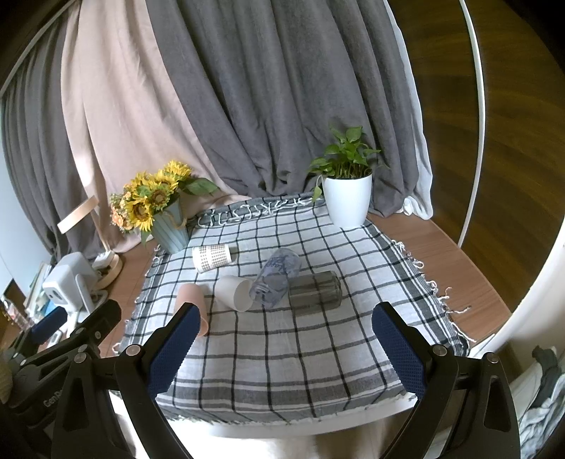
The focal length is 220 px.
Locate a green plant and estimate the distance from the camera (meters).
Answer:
(348,194), 0.521 meters

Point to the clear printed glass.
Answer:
[275, 281]

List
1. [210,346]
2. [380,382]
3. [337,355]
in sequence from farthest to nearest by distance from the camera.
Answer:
[210,346] > [337,355] > [380,382]

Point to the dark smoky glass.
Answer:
(316, 291)

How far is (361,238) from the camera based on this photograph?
1.795 ft

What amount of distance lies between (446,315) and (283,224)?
0.51 metres

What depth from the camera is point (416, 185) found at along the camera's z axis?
57.0cm

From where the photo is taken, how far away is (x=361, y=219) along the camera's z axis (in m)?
0.58

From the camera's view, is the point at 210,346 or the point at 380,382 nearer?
the point at 380,382

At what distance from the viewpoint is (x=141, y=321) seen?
0.42 metres

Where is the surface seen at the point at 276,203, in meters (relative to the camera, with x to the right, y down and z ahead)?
(-0.029, -0.128, 0.723)

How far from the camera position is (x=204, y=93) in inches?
18.48

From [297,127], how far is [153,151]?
18.44 inches

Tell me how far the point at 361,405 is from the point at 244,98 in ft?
2.46

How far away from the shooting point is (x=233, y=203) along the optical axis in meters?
0.74

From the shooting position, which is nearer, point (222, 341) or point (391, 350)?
point (391, 350)

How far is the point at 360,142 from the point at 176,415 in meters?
0.77

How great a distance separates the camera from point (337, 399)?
25.6 centimetres

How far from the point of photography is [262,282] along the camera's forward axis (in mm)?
398

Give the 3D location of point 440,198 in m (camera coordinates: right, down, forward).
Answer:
(0.443, -0.124, 0.501)
